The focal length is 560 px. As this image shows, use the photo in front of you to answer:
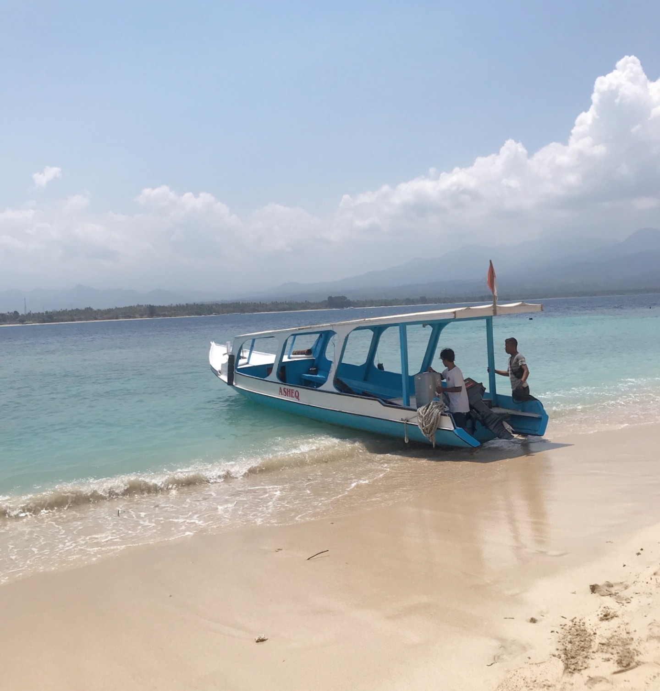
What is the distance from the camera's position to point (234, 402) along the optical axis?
1530 centimetres

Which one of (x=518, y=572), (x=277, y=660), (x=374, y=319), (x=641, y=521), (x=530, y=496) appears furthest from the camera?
(x=374, y=319)

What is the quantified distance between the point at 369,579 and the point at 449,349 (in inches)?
192

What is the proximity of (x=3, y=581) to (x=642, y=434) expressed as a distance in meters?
9.38

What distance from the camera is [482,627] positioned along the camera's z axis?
379 centimetres

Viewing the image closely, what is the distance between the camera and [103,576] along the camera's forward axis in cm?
545

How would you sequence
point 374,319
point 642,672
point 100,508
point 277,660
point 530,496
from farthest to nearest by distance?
point 374,319
point 100,508
point 530,496
point 277,660
point 642,672

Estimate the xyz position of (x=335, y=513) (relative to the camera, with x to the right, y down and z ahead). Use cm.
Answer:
(7, 202, 672)

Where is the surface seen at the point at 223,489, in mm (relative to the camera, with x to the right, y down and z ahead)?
(-1575, 2128, 8258)

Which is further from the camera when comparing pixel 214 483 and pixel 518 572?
pixel 214 483

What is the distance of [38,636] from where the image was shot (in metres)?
4.44

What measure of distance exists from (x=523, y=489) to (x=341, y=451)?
3662mm

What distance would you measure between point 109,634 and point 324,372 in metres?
9.36

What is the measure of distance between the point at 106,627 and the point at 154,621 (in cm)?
38

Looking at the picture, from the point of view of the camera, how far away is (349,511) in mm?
6770

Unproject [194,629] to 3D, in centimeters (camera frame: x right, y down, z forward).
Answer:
(-104, 218, 429)

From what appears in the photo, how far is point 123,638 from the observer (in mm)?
4281

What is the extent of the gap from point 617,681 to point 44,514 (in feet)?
23.8

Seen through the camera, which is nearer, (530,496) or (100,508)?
(530,496)

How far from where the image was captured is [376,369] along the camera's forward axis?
12.6 m

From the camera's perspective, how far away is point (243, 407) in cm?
1445

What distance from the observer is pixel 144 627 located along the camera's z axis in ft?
14.5

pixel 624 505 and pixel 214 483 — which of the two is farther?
pixel 214 483
